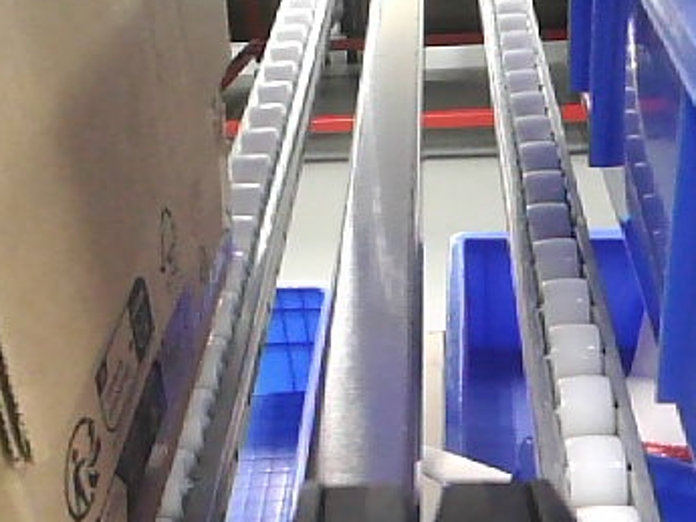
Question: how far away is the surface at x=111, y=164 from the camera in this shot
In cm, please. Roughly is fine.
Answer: 31

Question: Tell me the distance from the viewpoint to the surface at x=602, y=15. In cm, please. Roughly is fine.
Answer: 55

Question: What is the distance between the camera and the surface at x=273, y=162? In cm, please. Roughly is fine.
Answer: 64

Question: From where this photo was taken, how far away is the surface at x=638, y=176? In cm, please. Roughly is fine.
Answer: 49

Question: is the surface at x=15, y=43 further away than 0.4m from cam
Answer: Nope.

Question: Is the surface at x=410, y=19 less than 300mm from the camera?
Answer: Nope.

